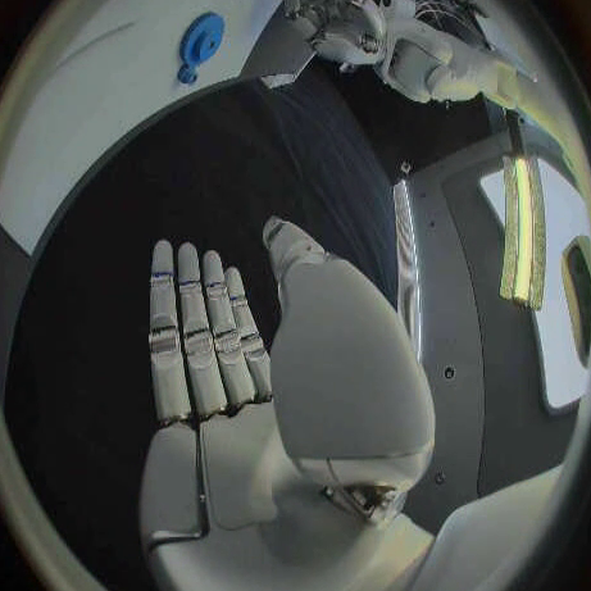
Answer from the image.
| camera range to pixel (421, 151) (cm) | 192 |
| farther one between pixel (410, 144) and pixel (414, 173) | pixel (414, 173) |
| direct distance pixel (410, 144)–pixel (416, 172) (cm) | 41 |
